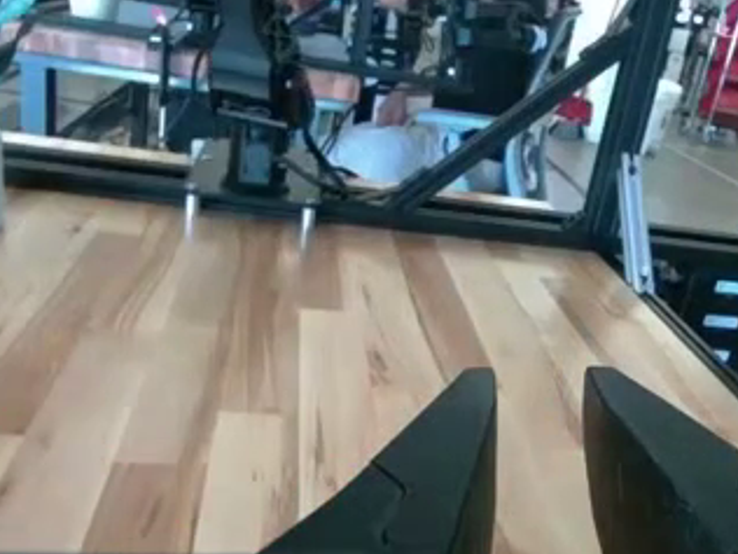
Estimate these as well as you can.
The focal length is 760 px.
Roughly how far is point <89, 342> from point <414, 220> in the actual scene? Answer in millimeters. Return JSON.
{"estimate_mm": 370}
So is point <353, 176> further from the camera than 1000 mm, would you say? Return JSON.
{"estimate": false}
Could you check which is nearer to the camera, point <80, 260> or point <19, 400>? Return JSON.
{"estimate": "point <19, 400>"}
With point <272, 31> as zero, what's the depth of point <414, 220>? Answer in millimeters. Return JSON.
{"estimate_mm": 102}
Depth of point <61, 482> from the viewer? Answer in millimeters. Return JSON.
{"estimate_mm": 367}
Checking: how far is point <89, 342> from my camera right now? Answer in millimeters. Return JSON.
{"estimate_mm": 489}
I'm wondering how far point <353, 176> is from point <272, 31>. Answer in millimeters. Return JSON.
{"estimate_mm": 200}
